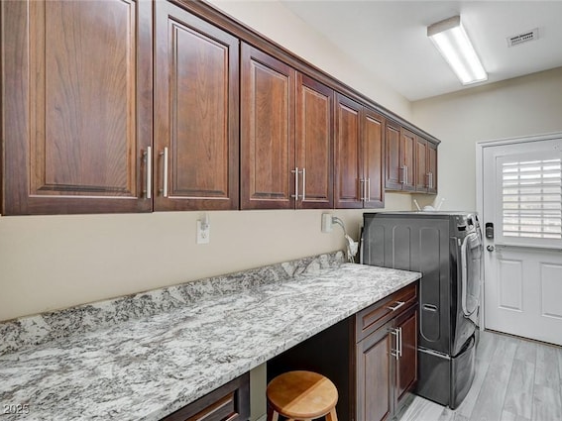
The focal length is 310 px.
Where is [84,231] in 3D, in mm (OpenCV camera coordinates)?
(-767, 82, 1246)

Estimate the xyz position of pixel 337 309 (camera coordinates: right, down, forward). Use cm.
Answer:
(28, 48, 151)

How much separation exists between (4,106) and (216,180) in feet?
2.20

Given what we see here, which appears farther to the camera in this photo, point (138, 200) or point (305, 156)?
point (305, 156)

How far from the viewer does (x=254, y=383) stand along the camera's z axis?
6.03 ft

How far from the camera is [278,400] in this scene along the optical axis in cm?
136

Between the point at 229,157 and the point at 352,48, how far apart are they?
6.50 feet

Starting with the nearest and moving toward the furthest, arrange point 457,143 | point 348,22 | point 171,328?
point 171,328 < point 348,22 < point 457,143

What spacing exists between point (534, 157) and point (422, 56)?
156cm

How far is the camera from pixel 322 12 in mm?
2213

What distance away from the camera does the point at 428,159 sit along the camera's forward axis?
3.46 meters

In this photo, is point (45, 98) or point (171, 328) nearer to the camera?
point (45, 98)

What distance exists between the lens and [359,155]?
2218 millimetres

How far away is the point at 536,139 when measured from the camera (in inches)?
121

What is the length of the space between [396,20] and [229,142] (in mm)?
1794

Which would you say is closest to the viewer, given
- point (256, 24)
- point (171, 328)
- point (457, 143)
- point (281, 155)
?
point (171, 328)

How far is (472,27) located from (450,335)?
227 cm

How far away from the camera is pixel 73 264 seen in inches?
47.9

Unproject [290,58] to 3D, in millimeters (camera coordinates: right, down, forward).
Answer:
(53, -801, 1649)

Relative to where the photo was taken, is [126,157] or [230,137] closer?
[126,157]

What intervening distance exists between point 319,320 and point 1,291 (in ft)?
3.80

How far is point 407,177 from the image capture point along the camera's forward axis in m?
2.97

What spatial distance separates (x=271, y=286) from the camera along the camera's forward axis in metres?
1.91
